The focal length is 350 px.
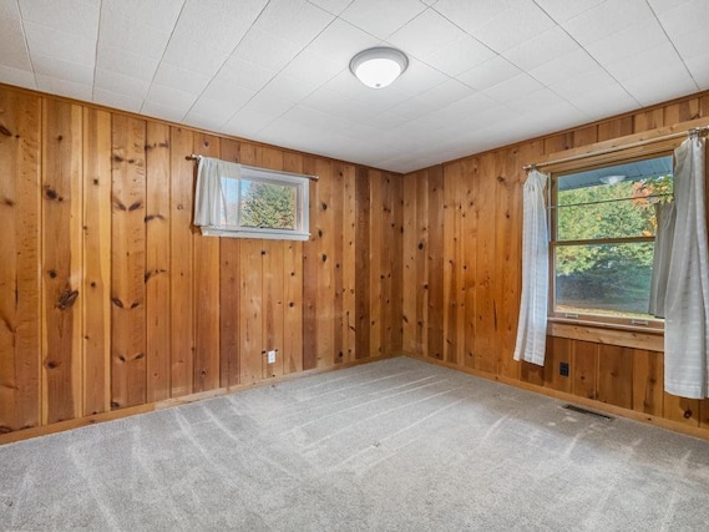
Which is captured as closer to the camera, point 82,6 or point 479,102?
point 82,6

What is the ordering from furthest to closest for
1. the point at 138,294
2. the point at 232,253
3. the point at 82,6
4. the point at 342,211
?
1. the point at 342,211
2. the point at 232,253
3. the point at 138,294
4. the point at 82,6

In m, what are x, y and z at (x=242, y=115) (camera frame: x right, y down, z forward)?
(-0.90, -1.21, 2.73)

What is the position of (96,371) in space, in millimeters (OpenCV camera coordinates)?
(-1929, 789, 2507)

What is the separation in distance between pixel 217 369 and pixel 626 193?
12.3 ft

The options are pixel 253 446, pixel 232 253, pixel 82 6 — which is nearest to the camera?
pixel 82 6

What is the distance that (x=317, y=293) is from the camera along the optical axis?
3788mm

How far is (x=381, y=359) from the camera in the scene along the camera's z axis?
436 centimetres

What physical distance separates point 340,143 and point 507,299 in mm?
2267

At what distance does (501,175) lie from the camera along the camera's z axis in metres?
3.56

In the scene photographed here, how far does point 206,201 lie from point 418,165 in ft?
8.13

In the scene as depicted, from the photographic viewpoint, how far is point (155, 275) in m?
2.77

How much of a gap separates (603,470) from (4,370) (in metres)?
3.76

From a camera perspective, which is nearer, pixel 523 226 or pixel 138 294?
pixel 138 294

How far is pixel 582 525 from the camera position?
63.5 inches

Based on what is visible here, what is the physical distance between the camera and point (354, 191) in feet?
13.5

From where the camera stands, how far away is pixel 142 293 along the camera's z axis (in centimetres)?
271

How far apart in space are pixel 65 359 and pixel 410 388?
281 cm

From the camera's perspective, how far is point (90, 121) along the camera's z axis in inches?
97.6

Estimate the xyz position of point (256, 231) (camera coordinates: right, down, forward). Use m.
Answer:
(-0.95, -0.34, 3.27)

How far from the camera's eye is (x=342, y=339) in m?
4.00

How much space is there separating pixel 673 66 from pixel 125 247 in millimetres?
3852

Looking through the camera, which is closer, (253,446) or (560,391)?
(253,446)
